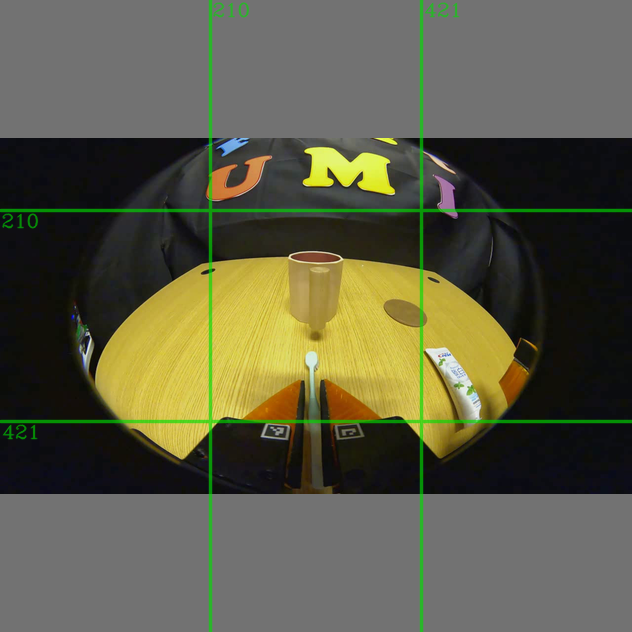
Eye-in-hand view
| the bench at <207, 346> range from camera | 175 millimetres |
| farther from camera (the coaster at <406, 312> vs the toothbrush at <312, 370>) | The coaster |
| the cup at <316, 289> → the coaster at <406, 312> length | 198 millimetres |
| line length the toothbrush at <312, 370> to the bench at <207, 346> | 145 millimetres |
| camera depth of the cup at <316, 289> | 159 millimetres |
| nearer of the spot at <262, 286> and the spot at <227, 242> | The spot at <262, 286> |
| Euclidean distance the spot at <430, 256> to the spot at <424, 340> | 556 millimetres |
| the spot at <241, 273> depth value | 391 millimetres |
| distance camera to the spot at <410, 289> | 347 millimetres |
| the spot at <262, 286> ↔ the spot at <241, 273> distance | 132 millimetres |
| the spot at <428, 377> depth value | 147 millimetres |
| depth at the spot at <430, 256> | 487 millimetres |
